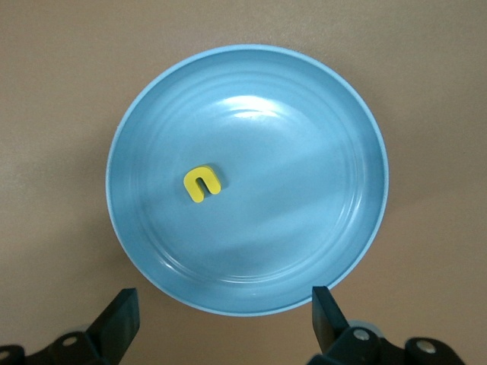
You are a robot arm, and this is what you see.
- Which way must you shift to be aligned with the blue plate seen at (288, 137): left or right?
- right
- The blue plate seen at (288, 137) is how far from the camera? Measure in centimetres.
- 21.8 centimetres
